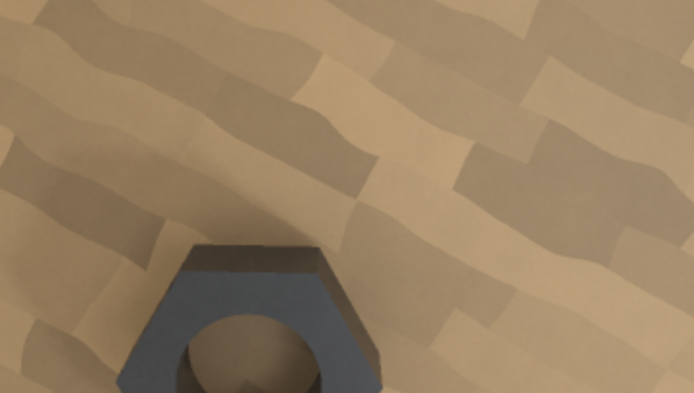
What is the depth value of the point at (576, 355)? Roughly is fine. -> Its depth is about 247 mm.
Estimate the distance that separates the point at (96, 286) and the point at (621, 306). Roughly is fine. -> That's roughly 93 mm.
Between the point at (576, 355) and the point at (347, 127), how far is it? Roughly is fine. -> 58 mm or so.
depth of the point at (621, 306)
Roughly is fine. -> 245 mm or so.
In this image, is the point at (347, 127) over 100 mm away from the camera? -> yes
